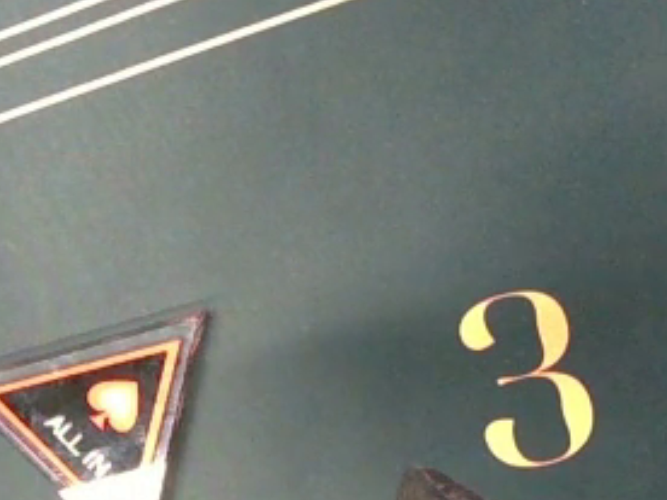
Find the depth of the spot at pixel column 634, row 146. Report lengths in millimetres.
229mm
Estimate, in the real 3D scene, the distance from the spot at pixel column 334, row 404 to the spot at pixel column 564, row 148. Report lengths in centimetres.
8.1cm
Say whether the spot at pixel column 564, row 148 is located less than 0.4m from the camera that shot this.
yes
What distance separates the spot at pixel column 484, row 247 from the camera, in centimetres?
23.4cm
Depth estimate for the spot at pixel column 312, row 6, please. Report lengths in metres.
0.231m
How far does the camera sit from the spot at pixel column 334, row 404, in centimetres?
24.1cm
